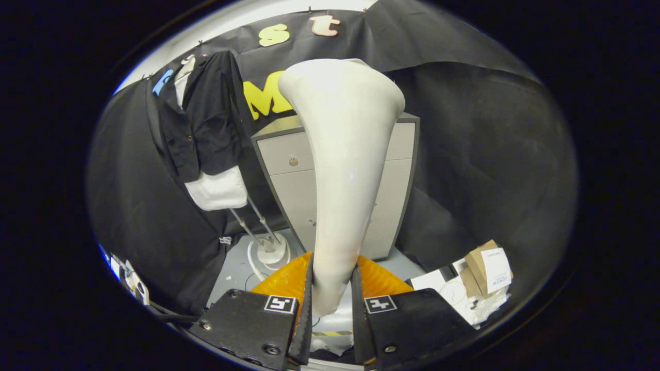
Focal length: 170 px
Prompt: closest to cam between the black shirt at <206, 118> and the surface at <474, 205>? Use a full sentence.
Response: From the camera's viewpoint, the closer of the black shirt at <206, 118> and the surface at <474, 205> is the black shirt at <206, 118>.

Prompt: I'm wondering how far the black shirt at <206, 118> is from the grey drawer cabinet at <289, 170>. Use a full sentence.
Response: The real-world distance between the grey drawer cabinet at <289, 170> and the black shirt at <206, 118> is approximately 0.403 meters.

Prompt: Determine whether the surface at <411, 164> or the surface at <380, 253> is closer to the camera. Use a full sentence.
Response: Comparing the surface at <411, 164> with the surface at <380, 253>, the nearer to the camera is the surface at <411, 164>.

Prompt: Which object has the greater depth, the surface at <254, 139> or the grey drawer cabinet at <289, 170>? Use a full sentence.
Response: Between the surface at <254, 139> and the grey drawer cabinet at <289, 170>, the more distant from the lens is the grey drawer cabinet at <289, 170>.

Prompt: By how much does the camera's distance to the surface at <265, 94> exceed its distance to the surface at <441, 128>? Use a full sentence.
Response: Along the optical axis, the surface at <265, 94> is offset behind the surface at <441, 128> by 0.164 meters.

